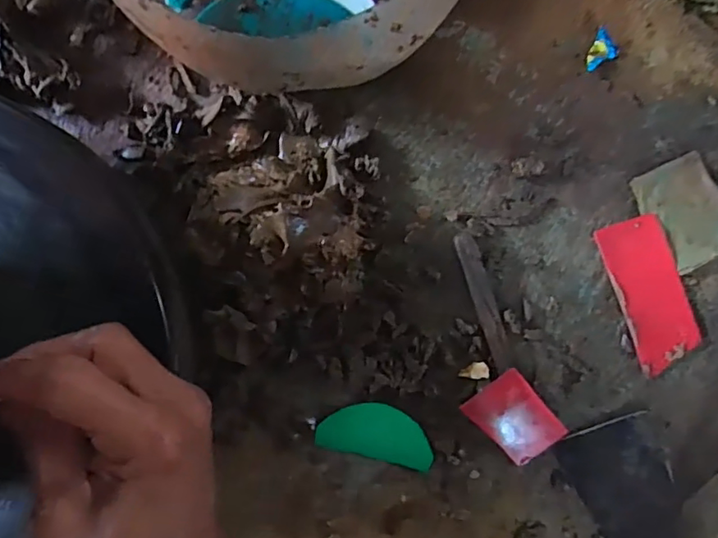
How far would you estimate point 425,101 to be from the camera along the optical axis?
0.408m

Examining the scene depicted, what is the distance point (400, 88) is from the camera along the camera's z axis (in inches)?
15.99

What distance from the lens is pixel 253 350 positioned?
1.262ft

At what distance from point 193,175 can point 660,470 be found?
0.394 metres

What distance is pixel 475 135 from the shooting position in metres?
0.408

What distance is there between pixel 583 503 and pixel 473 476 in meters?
0.082

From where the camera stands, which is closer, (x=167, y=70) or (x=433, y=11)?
(x=433, y=11)

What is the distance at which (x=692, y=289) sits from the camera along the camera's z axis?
41.1 centimetres

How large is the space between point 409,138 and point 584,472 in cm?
27.6

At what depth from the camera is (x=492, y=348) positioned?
0.403m

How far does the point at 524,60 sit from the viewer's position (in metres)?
0.407

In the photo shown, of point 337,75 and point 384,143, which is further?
point 384,143

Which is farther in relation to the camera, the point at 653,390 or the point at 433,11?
the point at 653,390

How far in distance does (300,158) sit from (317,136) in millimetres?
22

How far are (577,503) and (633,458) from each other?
0.053 metres

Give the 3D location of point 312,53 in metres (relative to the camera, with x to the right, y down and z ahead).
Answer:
(-0.024, -0.109, 0.285)

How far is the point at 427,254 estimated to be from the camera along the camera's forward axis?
408 mm

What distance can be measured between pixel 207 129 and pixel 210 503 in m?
0.245

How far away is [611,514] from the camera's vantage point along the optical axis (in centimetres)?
40.8

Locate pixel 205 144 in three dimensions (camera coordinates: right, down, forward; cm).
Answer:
(-10.7, -8.7, 39.3)

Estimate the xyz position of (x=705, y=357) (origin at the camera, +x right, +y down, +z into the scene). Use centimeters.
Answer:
(25.3, 6.4, 41.1)
